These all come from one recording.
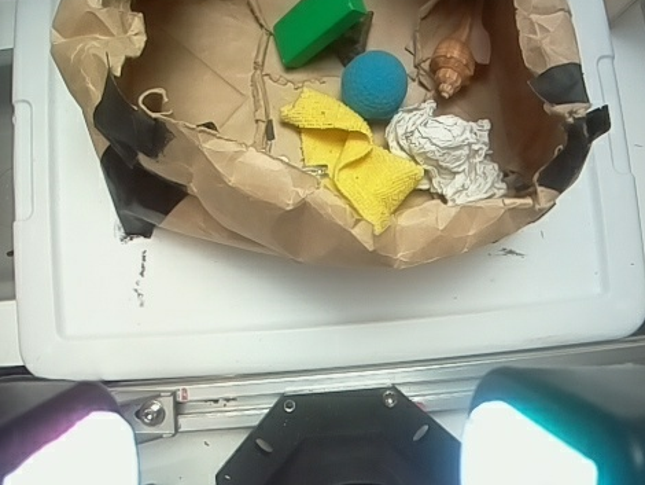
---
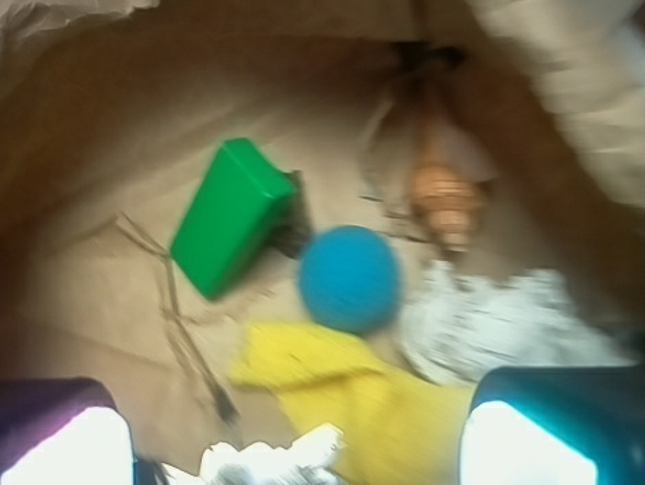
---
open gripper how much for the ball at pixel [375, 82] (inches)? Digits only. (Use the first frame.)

1.6

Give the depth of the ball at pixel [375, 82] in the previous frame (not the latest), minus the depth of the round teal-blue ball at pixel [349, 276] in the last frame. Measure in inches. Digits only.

4.0

